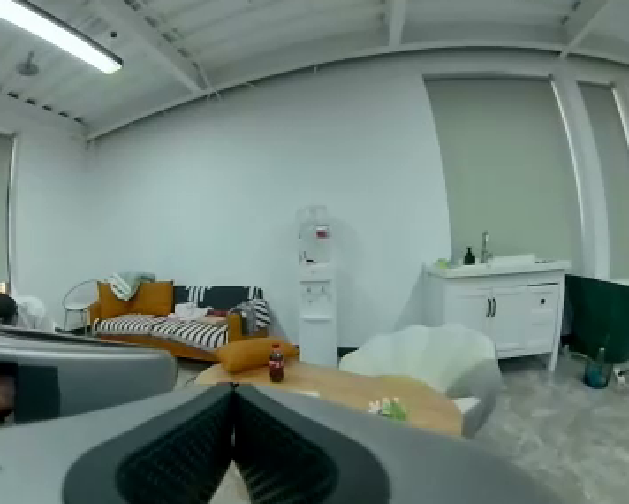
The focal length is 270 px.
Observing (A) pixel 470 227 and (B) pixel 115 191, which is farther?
(B) pixel 115 191

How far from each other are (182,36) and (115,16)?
636 millimetres

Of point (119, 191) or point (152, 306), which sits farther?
point (119, 191)

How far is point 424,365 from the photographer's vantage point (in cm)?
152.6

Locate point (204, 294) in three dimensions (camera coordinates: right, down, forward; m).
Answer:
(-1.053, 0.421, 2.409)

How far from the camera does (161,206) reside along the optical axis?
2.503 m

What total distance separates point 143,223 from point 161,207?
0.306m

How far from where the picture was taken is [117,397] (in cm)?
7.6

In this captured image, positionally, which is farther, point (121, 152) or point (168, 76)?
point (121, 152)

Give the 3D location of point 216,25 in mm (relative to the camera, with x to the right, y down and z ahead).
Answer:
(-672, -1868, 1693)

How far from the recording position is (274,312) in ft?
7.908

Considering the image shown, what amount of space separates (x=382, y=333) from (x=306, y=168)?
5.127 ft

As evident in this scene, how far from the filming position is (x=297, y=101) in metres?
2.332

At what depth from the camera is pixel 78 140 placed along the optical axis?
240.8 cm

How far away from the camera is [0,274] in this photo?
5.137 ft

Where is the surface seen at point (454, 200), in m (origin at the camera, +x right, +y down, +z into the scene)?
(1.210, -0.425, 2.277)

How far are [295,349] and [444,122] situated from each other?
228.1 cm

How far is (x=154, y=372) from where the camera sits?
9.5 centimetres

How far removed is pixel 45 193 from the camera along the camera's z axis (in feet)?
6.552

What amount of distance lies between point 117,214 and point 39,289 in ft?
4.219

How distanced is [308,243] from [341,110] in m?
1.250
